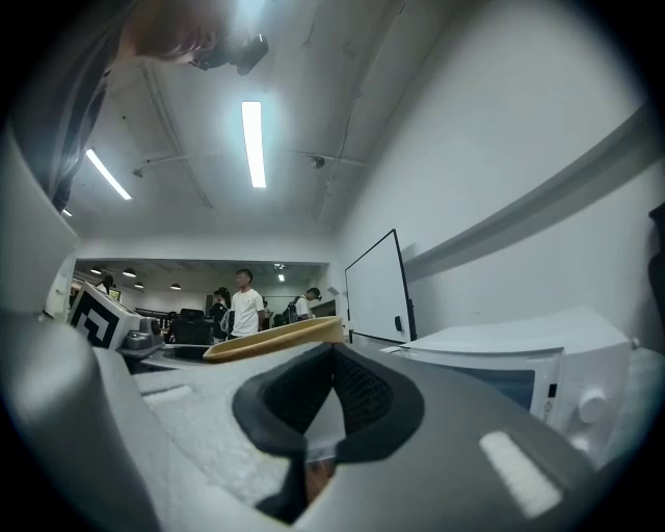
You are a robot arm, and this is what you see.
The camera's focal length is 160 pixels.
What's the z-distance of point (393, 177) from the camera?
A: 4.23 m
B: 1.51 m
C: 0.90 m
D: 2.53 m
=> B
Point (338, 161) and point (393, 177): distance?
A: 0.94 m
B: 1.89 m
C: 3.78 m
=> A
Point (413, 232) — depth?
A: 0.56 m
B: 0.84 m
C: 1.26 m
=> C
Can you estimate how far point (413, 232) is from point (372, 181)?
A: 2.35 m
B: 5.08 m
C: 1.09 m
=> C
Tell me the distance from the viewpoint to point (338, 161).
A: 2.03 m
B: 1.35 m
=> A
